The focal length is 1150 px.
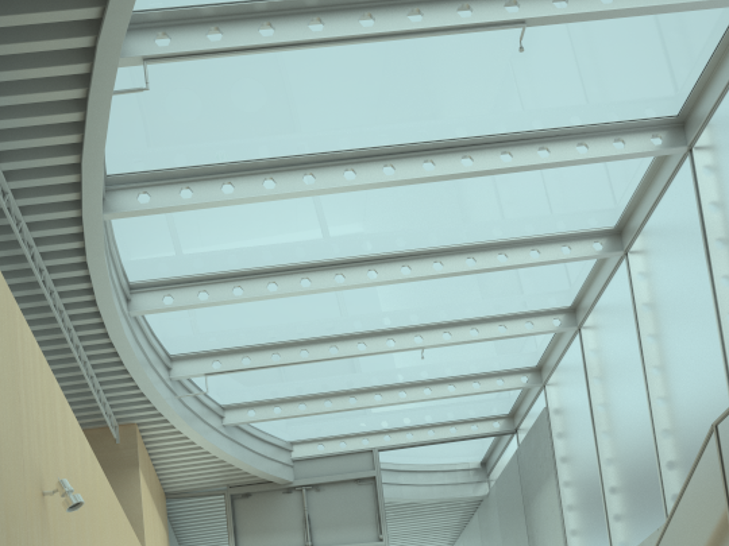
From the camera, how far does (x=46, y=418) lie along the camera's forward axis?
6901mm

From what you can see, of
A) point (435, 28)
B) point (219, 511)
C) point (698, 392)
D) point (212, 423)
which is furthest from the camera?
point (219, 511)

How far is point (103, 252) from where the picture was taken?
871 centimetres

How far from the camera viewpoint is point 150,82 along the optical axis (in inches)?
316

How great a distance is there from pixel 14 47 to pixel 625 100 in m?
4.48

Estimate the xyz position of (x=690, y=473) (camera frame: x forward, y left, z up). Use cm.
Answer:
(517, -149, -88)

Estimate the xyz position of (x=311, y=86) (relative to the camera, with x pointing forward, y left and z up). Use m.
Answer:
(8.34, 0.34, 1.15)

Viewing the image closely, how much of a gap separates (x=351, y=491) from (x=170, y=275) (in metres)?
5.61

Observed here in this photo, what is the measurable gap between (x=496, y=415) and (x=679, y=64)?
752cm

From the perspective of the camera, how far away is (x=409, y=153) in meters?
9.25

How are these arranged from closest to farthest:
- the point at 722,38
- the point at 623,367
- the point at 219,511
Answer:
1. the point at 722,38
2. the point at 623,367
3. the point at 219,511

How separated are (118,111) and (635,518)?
5.83 meters

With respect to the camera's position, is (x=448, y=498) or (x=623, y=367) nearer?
(x=623, y=367)

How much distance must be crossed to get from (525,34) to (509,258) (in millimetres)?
2996

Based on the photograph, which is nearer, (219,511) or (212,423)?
(212,423)

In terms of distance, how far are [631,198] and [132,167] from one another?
14.2 ft

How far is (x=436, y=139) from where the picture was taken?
919 centimetres

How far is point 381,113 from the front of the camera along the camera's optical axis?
8.76m

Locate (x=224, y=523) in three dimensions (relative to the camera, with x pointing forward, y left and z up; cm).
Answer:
(1475, 183, -315)

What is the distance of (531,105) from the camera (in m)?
9.00

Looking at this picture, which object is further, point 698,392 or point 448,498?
point 448,498

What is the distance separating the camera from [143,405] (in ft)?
38.5

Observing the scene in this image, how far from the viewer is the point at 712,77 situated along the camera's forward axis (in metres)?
9.03
